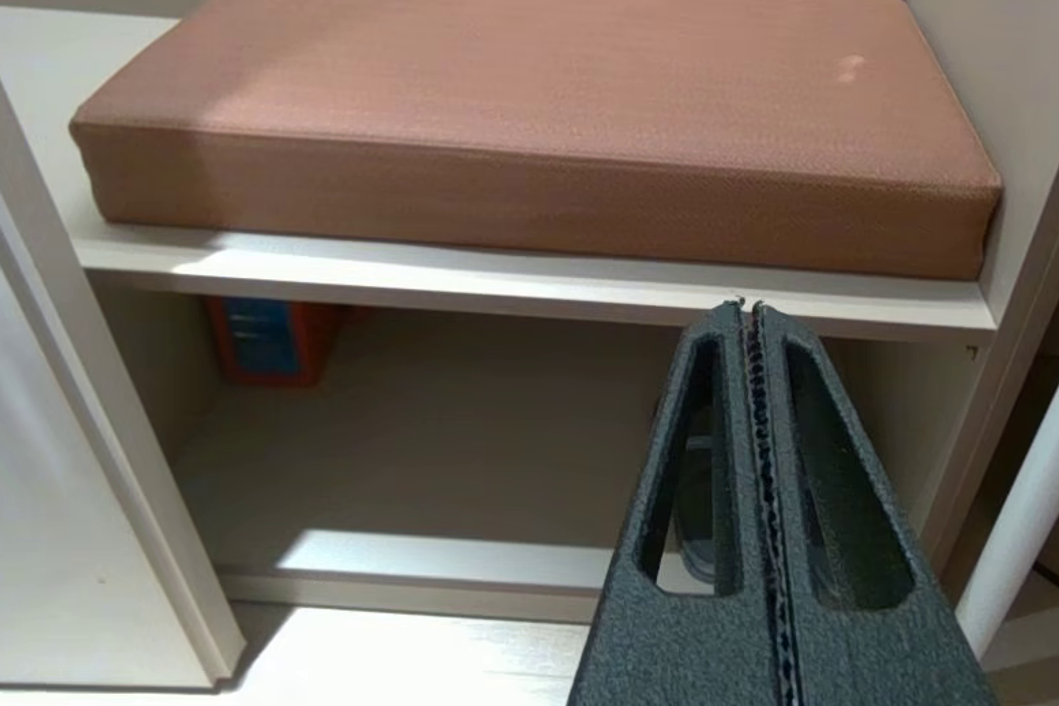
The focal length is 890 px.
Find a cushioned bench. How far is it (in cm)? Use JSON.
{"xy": [533, 104], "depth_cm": 67.0}
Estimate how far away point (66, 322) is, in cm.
56.9
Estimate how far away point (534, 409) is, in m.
1.05
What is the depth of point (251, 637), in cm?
87.4
